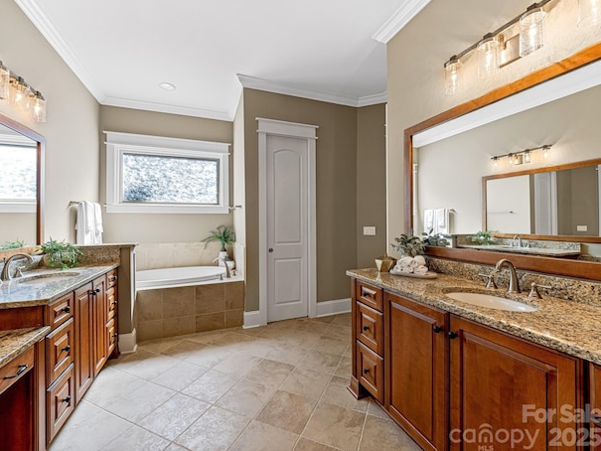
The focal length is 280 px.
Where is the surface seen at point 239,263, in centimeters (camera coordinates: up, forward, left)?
(-49, 359, 77)

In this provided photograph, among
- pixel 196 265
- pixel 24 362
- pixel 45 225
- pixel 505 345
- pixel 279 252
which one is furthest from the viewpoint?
pixel 196 265

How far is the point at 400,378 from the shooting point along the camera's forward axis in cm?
151

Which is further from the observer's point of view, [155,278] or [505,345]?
[155,278]

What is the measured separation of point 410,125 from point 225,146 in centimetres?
297

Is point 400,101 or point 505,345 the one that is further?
point 400,101

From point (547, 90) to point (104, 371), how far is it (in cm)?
350

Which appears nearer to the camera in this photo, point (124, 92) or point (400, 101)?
point (400, 101)

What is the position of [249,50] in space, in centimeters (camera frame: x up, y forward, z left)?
(167, 267, 48)

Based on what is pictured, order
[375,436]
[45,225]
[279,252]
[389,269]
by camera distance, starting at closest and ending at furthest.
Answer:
[375,436], [389,269], [45,225], [279,252]

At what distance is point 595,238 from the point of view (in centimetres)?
118

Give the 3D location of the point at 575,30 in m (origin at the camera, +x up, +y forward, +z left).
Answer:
(0.85, 1.19, -1.20)

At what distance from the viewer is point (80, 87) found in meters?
3.11

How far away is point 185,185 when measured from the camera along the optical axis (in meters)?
4.20

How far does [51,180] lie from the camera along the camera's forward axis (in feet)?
8.30

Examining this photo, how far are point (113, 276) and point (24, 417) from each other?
1.35 meters

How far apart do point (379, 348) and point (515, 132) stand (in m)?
1.43

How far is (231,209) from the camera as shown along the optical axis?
4322 mm

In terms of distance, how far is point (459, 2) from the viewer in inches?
67.9

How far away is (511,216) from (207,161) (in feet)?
12.9

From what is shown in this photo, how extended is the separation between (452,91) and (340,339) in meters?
2.40

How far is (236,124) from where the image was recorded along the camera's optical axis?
12.7 feet

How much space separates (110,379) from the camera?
221 cm
